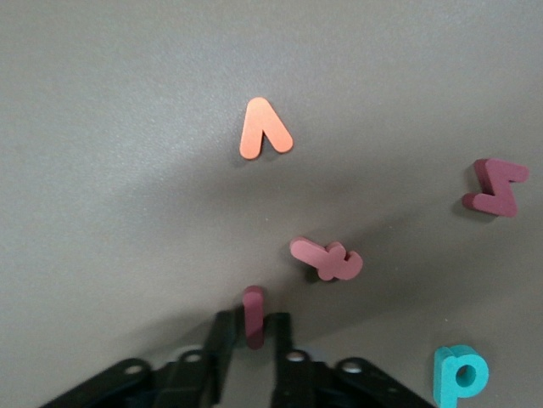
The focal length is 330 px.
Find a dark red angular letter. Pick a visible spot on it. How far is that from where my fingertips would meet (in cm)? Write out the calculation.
Where the fingertips would meet: at (253, 332), depth: about 16.4 cm
Dark red angular letter: at (496, 188), depth: about 14.8 cm
Ahead = object depth - fingertip depth = 14.8 - 16.4 = -1.6 cm
Right of the fingertips: about 11.1 cm
Down from the fingertips: about -7.1 cm
Distance = sqrt(ahead^2 + right^2 + down^2) = sqrt((-1.6)^2 + 11.1^2 + (-7.1)^2) = 13.3 cm
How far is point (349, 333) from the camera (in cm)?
16.0
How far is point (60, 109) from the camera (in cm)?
13.7
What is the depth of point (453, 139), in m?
0.150
